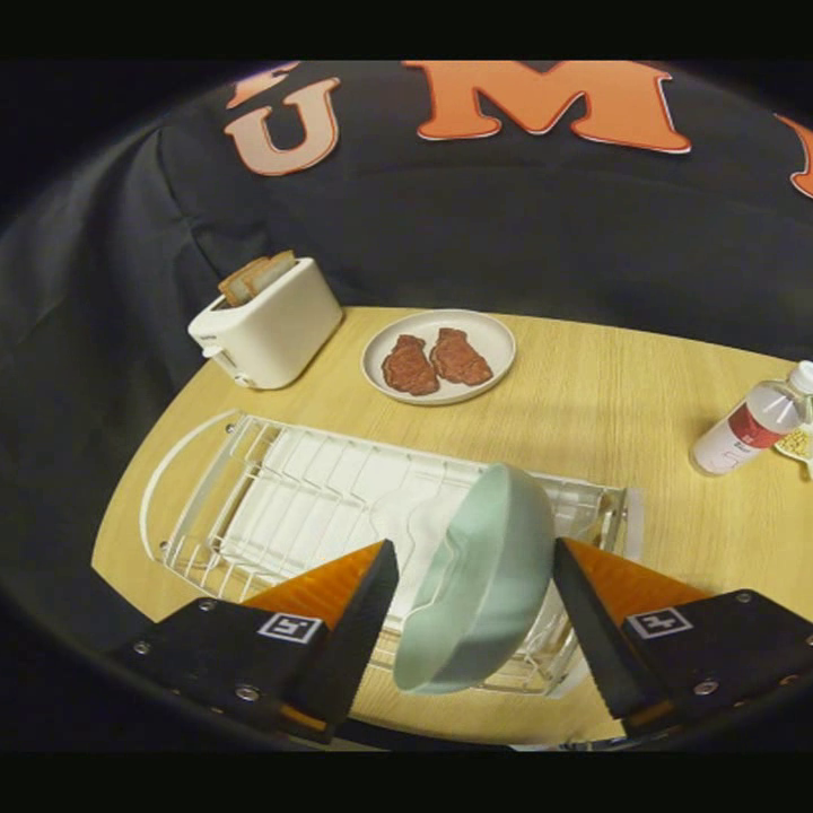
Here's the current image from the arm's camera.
For someone facing the camera, would it be right to tell them the white toaster is on their left compared to the plastic bottle at 770,413? Format: JSON -> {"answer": "no"}
To set a cup down right next to the white toaster, which side of the image should it go on, left or right? Format: JSON -> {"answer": "left"}
If someone wrongly assumed the plastic bottle at 770,413 and the white toaster were equally far from the camera, would they underestimate or overestimate how big the plastic bottle at 770,413 is compared with the white toaster? Format: JSON -> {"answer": "overestimate"}
If you ran a tape measure from the lens to each object, which of the plastic bottle at 770,413 or the white toaster would give the smaller reading? Format: JSON -> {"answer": "the plastic bottle"}
If the two vertical halves of the frame changed places, would the plastic bottle at 770,413 be found to the right of the centre line? Format: JSON -> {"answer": "no"}
